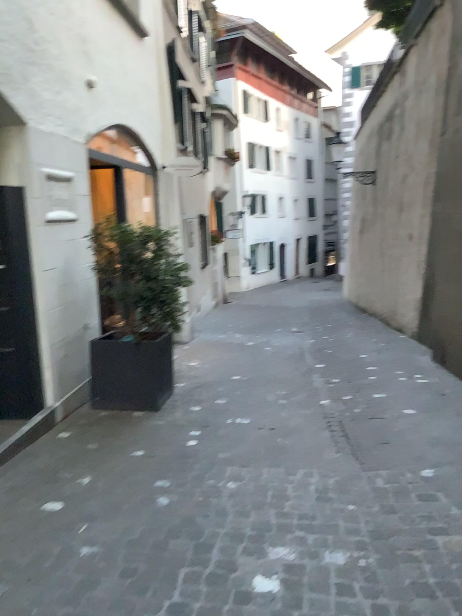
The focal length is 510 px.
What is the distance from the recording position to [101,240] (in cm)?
449

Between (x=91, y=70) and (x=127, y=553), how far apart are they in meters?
4.24

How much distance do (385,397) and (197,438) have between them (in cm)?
185

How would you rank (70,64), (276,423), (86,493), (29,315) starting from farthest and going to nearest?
(70,64), (276,423), (29,315), (86,493)

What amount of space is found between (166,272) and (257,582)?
284 cm

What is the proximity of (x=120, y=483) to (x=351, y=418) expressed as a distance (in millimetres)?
1966

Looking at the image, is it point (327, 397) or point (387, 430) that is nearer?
point (387, 430)

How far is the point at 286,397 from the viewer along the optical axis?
15.5 ft

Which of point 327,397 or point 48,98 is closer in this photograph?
point 48,98

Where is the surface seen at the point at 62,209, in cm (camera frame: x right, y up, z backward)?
(-140, 77, -426)

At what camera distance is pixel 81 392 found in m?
4.52

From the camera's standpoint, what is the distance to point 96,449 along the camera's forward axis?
11.5 ft

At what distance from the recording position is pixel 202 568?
218cm

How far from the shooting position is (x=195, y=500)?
2789 millimetres

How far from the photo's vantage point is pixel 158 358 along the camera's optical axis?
445cm

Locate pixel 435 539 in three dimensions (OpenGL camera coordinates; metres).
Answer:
(0.96, -1.11, -2.38)

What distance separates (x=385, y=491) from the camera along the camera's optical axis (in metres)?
2.88

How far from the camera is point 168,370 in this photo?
4594mm

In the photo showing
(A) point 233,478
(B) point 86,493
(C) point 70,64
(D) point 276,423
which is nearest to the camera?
(B) point 86,493

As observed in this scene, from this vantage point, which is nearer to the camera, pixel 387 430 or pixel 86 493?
pixel 86 493

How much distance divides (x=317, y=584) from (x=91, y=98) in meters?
4.42

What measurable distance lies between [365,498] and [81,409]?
258 cm

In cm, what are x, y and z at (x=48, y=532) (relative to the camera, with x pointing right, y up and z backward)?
(-88, -111, -245)
